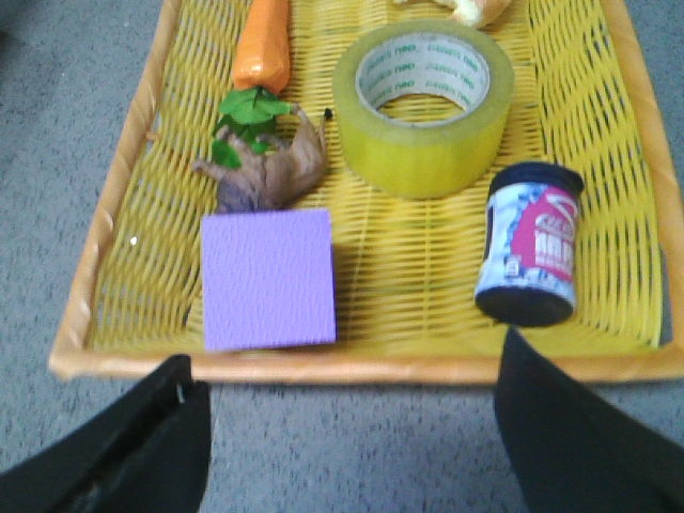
viewer distance to the small jar at (526, 283) (centimetres): 24.9
the yellow basket at (585, 114) sideways correction (centimetres; positive means right): +14.4
the purple block at (267, 261) lateral offset (centimetres; use signs: + is right): -3.7
distance from fingertips to the small brown toy animal at (271, 181) (centimetres): 21.8
